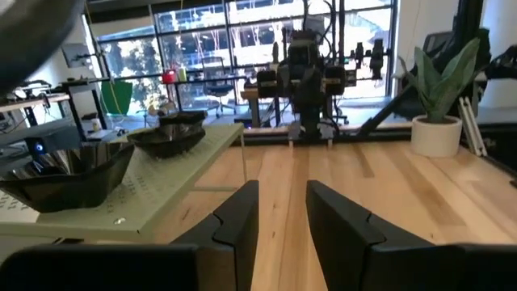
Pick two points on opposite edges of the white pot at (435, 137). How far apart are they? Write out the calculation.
Physical span ≈ 7.4 cm
Opposite edges: (436, 124), (436, 157)
Span in the image = 157 - 124 = 33 px
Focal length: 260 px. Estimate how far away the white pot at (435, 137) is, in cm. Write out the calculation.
Distance = focal length · physical span / span in the image = 260 · 7.4 / 33 = 58.3 cm
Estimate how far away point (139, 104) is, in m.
4.740
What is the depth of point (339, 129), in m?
0.757
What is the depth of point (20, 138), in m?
2.932
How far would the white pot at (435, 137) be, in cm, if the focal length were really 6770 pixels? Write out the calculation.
Distance = focal length · physical span / span in the image = 6770 · 7.4 / 33 = 1518.1 cm
